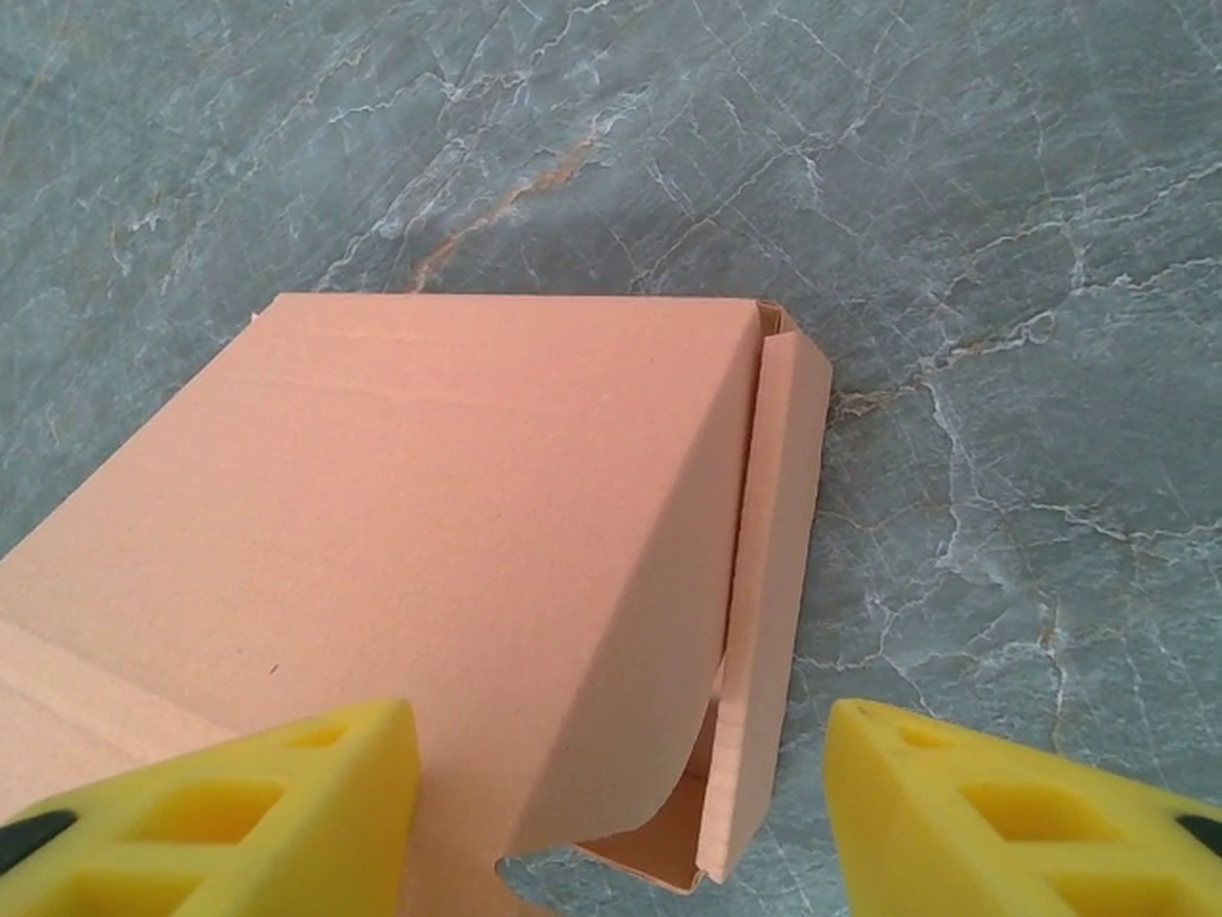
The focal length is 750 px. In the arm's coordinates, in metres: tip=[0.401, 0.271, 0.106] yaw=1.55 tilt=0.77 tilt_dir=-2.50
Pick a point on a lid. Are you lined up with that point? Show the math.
Lid: at (440, 535)
Where the gripper would land if it went straight down: (765, 673)
Gap right in the picture ≈ -0.041 m
Gap up in the picture ≈ 0.025 m
Picture right, in the arm's axes = (cos(yaw), sin(yaw)) = (cos(1.55), sin(1.55)) = (0.021, 1.000)
Picture up, in the arm's axes = (-sin(yaw), cos(yaw)) = (-1.000, 0.021)
Move = gap right × picture right + gap up × picture up = -0.041 × (0.021, 1.000) + 0.025 × (-1.000, 0.021) = (-0.026, -0.040) m
New position = tip + move = (0.401, 0.271) + (-0.026, -0.040) = (0.375, 0.231) m
Distance to move = √((-0.026)² + (-0.040)²) = 0.048 m
Lined up (within 0.02 m)? 0.048 ≥ 0.02, so no
